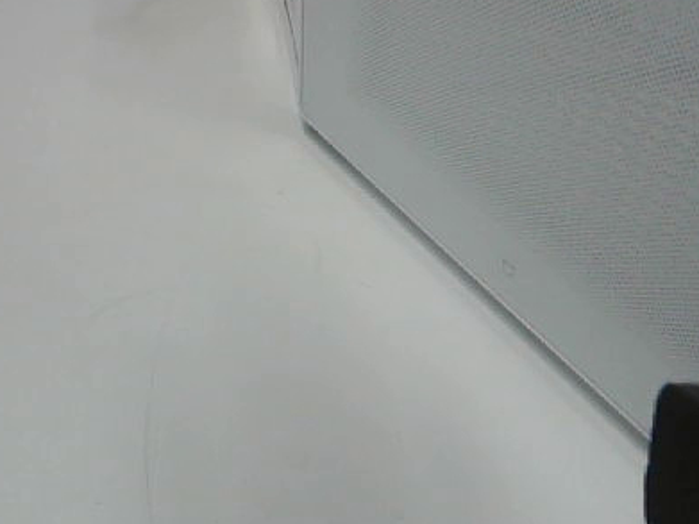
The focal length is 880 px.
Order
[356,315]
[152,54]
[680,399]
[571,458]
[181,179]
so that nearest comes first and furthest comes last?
[680,399], [571,458], [356,315], [181,179], [152,54]

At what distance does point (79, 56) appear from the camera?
592 millimetres

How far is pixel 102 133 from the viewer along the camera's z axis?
0.543m

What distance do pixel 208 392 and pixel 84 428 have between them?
2.35 inches

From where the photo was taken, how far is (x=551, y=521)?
395mm

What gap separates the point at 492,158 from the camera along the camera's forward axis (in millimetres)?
409

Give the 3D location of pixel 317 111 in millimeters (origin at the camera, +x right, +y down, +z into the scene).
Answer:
(-19, -89, 521)

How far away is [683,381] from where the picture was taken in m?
0.375

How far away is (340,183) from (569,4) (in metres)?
0.216

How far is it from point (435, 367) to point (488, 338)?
33mm

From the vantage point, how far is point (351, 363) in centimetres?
44.2

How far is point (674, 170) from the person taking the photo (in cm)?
32.8

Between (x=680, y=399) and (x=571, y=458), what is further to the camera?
(x=571, y=458)

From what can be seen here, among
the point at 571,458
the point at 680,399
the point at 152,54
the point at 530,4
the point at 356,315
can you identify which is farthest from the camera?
the point at 152,54

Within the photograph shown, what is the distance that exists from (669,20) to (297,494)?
0.801ft

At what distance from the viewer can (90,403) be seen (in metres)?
0.421

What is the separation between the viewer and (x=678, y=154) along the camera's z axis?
0.323 m

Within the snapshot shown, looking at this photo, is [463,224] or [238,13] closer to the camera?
[463,224]

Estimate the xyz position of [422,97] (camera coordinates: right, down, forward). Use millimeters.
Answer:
(35, -80, 429)

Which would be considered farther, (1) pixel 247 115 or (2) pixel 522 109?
(1) pixel 247 115

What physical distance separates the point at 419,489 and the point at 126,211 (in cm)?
22.9

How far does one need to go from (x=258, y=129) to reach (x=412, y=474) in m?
0.244

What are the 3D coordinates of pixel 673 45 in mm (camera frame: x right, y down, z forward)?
(108, -73, 303)
